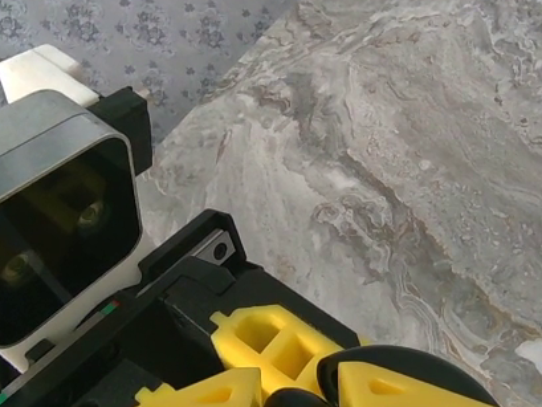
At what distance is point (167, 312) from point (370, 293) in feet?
0.915

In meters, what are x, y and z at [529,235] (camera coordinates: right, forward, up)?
(0.182, 0.356, -0.022)

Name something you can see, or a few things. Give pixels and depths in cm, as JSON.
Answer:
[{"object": "table", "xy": [465, 141], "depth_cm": 42.7}]

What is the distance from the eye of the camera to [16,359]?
14.2 centimetres

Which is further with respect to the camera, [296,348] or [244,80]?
[244,80]

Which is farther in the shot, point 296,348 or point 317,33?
point 317,33

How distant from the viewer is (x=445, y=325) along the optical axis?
35.7cm

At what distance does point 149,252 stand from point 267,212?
13.77 inches

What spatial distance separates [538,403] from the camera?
30.1 cm

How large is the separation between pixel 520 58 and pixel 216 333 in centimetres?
41.4

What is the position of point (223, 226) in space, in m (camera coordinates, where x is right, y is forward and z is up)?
(-0.016, 0.180, -0.008)

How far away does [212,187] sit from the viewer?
0.589 metres

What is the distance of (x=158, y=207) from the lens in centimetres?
62.8

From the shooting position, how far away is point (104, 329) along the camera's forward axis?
5.61 inches

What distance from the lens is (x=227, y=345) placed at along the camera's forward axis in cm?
13.4

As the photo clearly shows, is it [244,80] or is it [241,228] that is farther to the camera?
[244,80]

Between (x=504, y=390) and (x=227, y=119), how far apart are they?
443 millimetres

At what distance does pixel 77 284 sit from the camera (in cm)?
12.5
